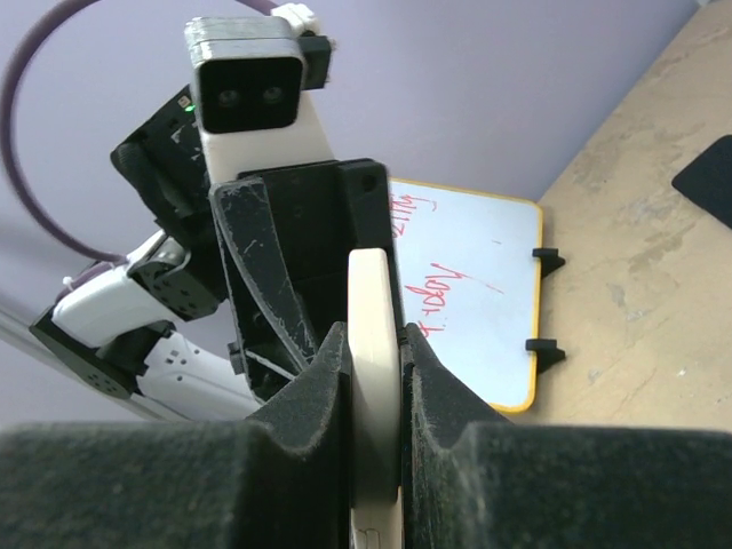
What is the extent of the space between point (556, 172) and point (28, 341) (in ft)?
2.81

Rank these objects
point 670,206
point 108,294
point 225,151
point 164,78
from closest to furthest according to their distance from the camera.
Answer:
point 225,151, point 108,294, point 670,206, point 164,78

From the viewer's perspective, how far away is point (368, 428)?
0.10 metres

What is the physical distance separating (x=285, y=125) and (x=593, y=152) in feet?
2.02

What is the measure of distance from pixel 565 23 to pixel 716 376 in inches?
23.48

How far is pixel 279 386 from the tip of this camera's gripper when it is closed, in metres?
0.10

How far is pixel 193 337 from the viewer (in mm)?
797

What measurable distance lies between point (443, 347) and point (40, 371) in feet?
2.44

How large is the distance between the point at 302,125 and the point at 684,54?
68.4 centimetres

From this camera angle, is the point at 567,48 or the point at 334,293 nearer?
the point at 334,293

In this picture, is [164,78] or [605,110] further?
[605,110]

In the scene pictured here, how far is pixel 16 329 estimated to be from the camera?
742 mm

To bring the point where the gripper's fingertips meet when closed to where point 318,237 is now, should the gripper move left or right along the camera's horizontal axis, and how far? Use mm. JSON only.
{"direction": "left", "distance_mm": 25}

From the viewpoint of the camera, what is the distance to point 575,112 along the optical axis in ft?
2.55

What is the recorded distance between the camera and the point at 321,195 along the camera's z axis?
0.732ft

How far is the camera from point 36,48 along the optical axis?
0.66 m

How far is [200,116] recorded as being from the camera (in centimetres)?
20.8

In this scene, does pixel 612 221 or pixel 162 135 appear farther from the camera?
pixel 612 221

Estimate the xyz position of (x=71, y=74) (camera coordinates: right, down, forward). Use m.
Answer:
(-0.393, -0.267, 0.676)

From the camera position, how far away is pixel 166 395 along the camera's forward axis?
1.749 ft

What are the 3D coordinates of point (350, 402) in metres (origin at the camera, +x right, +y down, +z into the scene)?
(-0.003, 0.026, 0.100)

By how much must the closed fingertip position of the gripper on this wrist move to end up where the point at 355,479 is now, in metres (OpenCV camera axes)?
(-0.006, 0.025, -0.046)

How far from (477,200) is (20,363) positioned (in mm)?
820

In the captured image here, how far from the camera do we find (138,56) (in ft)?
2.22

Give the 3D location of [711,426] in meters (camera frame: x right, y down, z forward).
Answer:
(0.245, 0.107, 0.338)

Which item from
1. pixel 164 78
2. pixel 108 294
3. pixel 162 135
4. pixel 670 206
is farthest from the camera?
pixel 164 78

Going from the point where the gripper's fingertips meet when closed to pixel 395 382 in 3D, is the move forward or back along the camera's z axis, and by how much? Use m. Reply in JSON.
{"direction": "back", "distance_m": 0.040}
